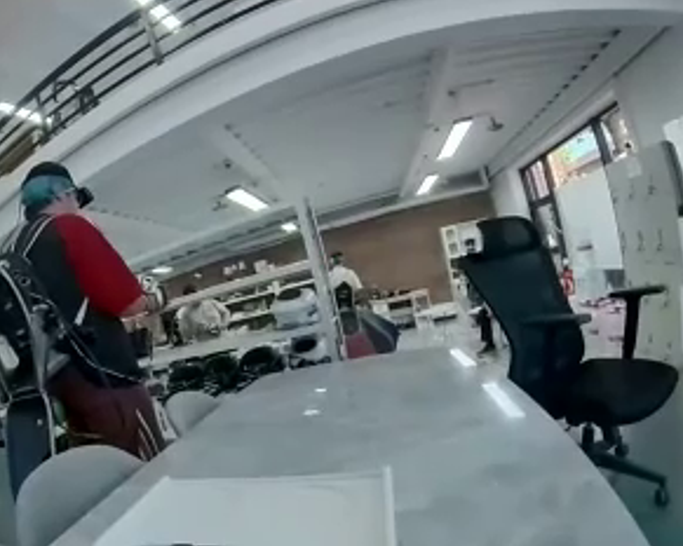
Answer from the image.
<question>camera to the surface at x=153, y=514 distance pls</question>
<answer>about 0.25 m</answer>
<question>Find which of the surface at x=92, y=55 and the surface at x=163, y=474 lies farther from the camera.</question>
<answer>the surface at x=92, y=55</answer>
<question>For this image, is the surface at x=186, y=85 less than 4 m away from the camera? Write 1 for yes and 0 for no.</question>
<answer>1</answer>
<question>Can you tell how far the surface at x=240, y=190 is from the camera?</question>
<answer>about 3.97 m</answer>
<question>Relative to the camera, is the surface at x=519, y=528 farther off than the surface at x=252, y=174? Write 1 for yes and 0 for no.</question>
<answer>0</answer>
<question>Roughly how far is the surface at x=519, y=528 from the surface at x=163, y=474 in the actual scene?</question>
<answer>about 0.52 m</answer>
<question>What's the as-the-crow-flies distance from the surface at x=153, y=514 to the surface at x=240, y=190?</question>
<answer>about 4.01 m</answer>
